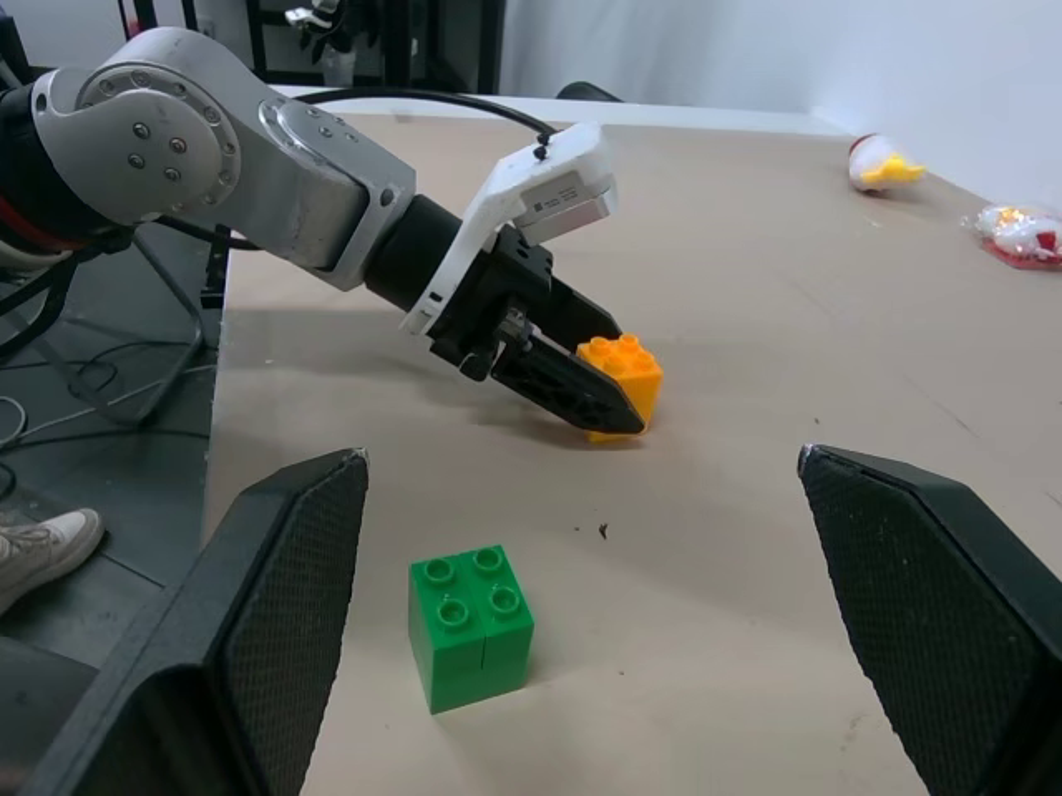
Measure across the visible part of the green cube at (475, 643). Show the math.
Physical size ~ 4.5 cm
Endpoints: (451, 555), (490, 697)
Size in pixels = sqrt((490 - 451)**2 + (697 - 555)**2) = 147 px
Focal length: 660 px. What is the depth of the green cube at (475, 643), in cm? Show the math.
Depth = focal length * physical size / size in pixels = 660 * 4.5 / 147 = 20.2 cm
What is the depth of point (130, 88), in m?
0.214
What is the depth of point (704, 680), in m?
0.215
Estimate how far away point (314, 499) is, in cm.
7.8
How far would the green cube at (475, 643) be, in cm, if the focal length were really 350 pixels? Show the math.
Depth = focal length * physical size / size in pixels = 350 * 4.5 / 147 = 10.7 cm
